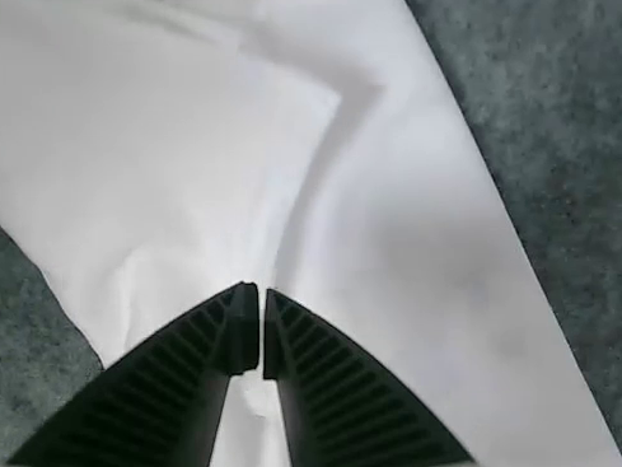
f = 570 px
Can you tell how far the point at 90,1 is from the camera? 147mm
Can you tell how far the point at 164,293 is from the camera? 172mm
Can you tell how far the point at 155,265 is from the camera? 168mm
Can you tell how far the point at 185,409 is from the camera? 93mm
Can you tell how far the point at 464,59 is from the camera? 157mm
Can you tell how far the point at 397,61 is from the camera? 155mm
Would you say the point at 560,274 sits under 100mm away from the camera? No
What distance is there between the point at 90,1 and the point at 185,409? 110mm
